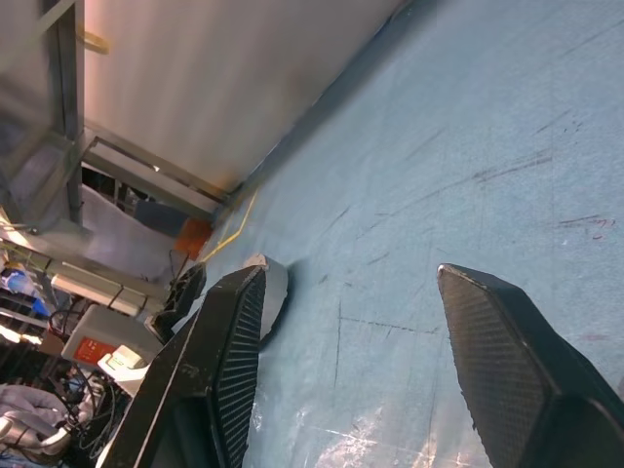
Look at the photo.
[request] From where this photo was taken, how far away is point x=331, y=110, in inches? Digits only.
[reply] 22.2
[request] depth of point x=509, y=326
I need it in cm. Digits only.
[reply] 7.0
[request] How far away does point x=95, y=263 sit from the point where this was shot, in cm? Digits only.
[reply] 87.4
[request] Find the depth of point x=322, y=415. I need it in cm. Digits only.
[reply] 24.2
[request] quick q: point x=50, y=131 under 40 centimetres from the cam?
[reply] no
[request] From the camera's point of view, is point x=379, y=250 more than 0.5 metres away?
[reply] no
